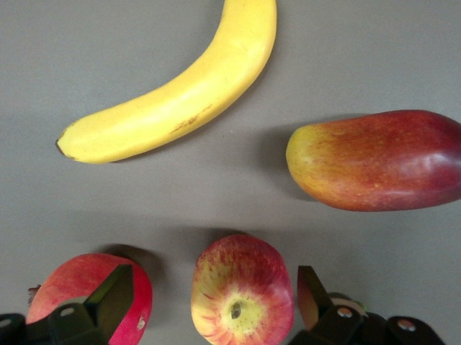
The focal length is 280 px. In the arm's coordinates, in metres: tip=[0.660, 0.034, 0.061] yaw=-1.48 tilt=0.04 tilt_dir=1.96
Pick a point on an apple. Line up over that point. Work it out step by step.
Apple: at (242, 303)
Spot straight below the gripper: (215, 277)
Gap right in the picture ≈ 0.016 m
Gap up in the picture ≈ -0.016 m
Picture right, in the arm's axes = (cos(yaw), sin(yaw)) = (cos(-1.48), sin(-1.48)) = (0.091, -0.996)
Picture up, in the arm's axes = (-sin(yaw), cos(yaw)) = (0.996, 0.091)
Move = gap right × picture right + gap up × picture up = 0.016 × (0.091, -0.996) + (-0.016) × (0.996, 0.091) = (-0.014, -0.017) m
New position = tip + move = (0.660, 0.034) + (-0.014, -0.017) = (0.646, 0.017) m
Distance to move = √((-0.014)² + (-0.017)²) = 0.022 m
Lined up to begin with (within 0.02 m)? 0.022 ≥ 0.02, so no
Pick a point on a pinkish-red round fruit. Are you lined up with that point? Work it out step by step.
Pinkish-red round fruit: at (79, 276)
Spot straight below the gripper: (215, 277)
Gap right in the picture ≈ -0.092 m
Gap up in the picture ≈ -0.005 m
Picture right, in the arm's axes = (cos(yaw), sin(yaw)) = (cos(-1.48), sin(-1.48)) = (0.091, -0.996)
Picture up, in the arm's axes = (-sin(yaw), cos(yaw)) = (0.996, 0.091)
Move = gap right × picture right + gap up × picture up = -0.092 × (0.091, -0.996) + (-0.005) × (0.996, 0.091) = (-0.013, 0.091) m
New position = tip + move = (0.660, 0.034) + (-0.013, 0.091) = (0.647, 0.125) m
Distance to move = √((-0.013)² + 0.091²) = 0.092 m
Lined up (within 0.02 m)? 0.092 ≥ 0.02, so no
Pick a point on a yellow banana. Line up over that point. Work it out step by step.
Yellow banana: at (137, 126)
Spot straight below the gripper: (215, 277)
Gap right in the picture ≈ -0.051 m
Gap up in the picture ≈ 0.093 m
Picture right, in the arm's axes = (cos(yaw), sin(yaw)) = (cos(-1.48), sin(-1.48)) = (0.091, -0.996)
Picture up, in the arm's axes = (-sin(yaw), cos(yaw)) = (0.996, 0.091)
Move = gap right × picture right + gap up × picture up = -0.051 × (0.091, -0.996) + 0.093 × (0.996, 0.091) = (0.088, 0.059) m
New position = tip + move = (0.660, 0.034) + (0.088, 0.059) = (0.748, 0.093) m
Distance to move = √(0.088² + 0.059²) = 0.106 m
Lined up to begin with (within 0.02 m)? 0.106 ≥ 0.02, so no
